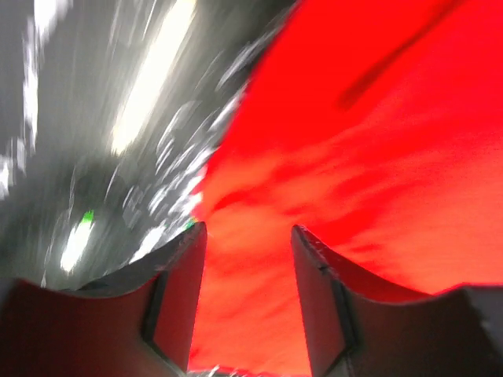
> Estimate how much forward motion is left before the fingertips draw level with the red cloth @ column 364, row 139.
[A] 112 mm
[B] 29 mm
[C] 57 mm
C
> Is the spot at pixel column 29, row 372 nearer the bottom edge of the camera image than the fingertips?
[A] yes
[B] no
A
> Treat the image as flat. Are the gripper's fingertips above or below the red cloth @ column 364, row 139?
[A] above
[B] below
B
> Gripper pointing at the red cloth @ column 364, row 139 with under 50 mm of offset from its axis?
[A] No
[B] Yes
A
